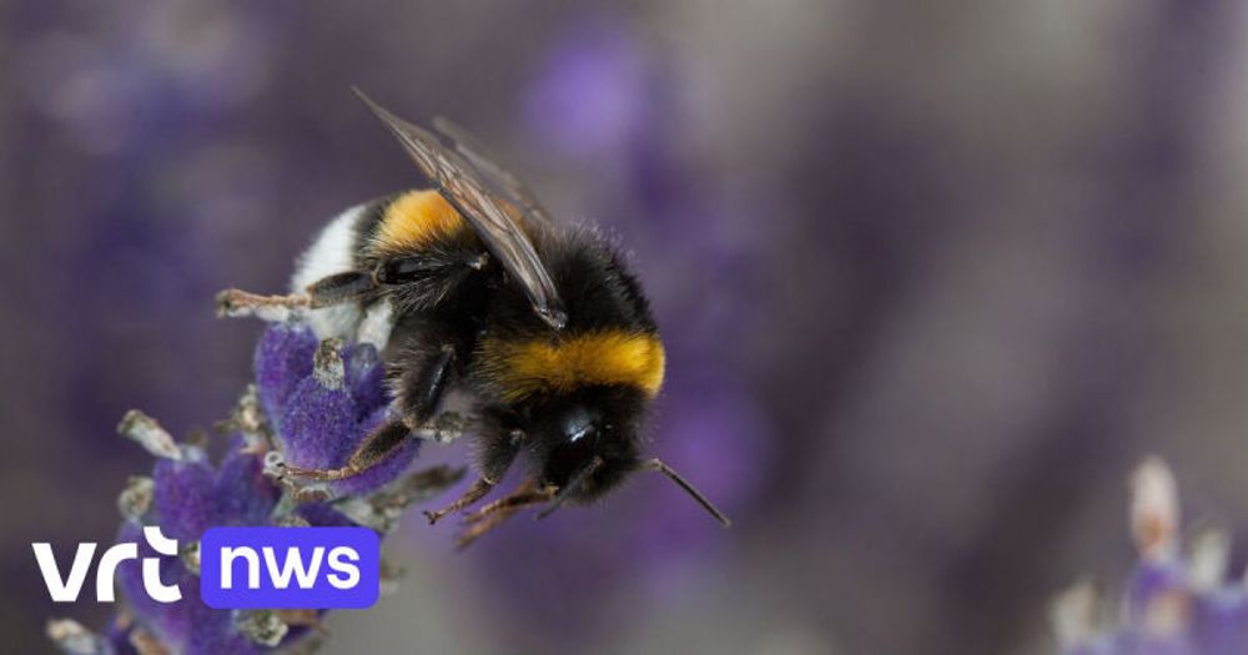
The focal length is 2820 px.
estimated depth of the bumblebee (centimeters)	10.5
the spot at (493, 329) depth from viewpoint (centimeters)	10.4
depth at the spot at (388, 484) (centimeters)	10.1
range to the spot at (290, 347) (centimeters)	10.1
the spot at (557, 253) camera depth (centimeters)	10.5
